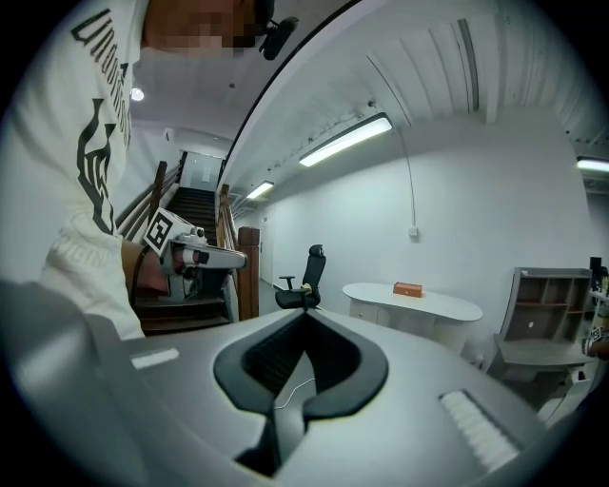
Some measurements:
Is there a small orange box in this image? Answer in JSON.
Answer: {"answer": true}
